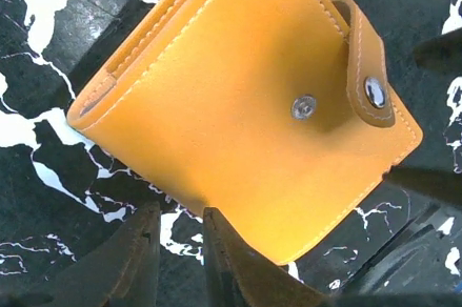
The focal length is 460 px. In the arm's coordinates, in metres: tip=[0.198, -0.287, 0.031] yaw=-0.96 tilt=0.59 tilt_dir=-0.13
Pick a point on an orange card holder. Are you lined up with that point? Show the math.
Orange card holder: pixel (241, 103)
Going straight down, the gripper lands at: (178, 214)
Offset right in the picture ≈ 0.018 m
Offset up in the picture ≈ 0.038 m
Picture right, in the arm's axes = (cos(yaw), sin(yaw)) = (cos(-0.96), sin(-0.96)) = (0.574, -0.819)
Picture up, in the arm's axes = (-sin(yaw), cos(yaw)) = (0.819, 0.574)
Move = offset right * picture right + offset up * picture up = 0.018 * (0.574, -0.819) + 0.038 * (0.819, 0.574) = (0.041, 0.007) m
Target = tip + move = (0.198, -0.287) + (0.041, 0.007) = (0.239, -0.280) m
Distance to move = sqrt(0.041^2 + 0.007^2) = 0.042 m
Lined up (within 0.02 m)? 0.042 >= 0.02, so no
